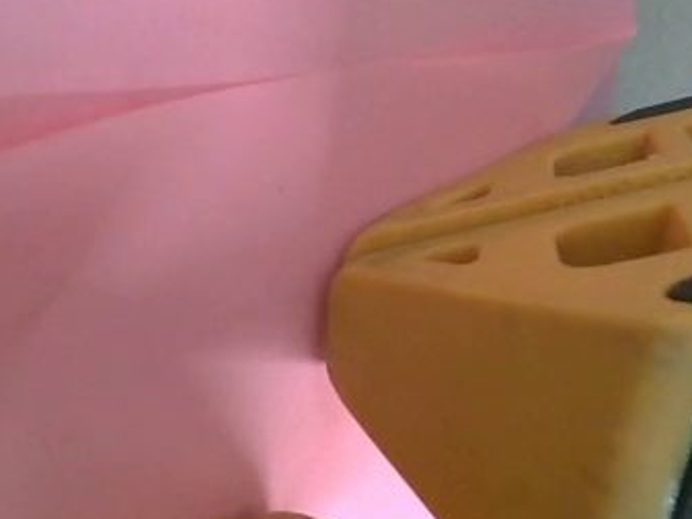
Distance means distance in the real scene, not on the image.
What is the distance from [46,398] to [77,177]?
0.020 metres

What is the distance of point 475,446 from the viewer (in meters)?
0.071

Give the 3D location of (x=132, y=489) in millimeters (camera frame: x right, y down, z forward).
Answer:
(-21, 22, 76)

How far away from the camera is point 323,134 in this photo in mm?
78

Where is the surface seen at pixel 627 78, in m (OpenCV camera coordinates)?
(0.037, -0.024, 0.112)

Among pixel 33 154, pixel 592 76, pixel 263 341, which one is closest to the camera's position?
pixel 33 154

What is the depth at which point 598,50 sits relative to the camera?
0.105 metres

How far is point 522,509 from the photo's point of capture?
0.223ft

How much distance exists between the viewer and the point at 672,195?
0.073 m

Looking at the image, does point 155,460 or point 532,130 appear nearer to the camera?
point 155,460

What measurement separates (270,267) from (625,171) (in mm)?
35

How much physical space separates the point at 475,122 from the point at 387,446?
37 mm

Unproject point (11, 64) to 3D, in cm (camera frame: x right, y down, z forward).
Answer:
(-2.4, -1.4, 5.6)

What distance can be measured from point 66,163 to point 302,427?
4.2 cm

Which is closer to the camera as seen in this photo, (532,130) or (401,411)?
(401,411)

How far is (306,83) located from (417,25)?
15 mm

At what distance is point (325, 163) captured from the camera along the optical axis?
7.9 cm

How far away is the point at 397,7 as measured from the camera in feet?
0.261

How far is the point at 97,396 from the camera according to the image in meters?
0.070

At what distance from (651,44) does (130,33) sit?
0.259 ft

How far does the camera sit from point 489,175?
0.299 feet

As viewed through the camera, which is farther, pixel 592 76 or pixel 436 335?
pixel 592 76

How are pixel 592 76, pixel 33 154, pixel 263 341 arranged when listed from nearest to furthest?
pixel 33 154 < pixel 263 341 < pixel 592 76
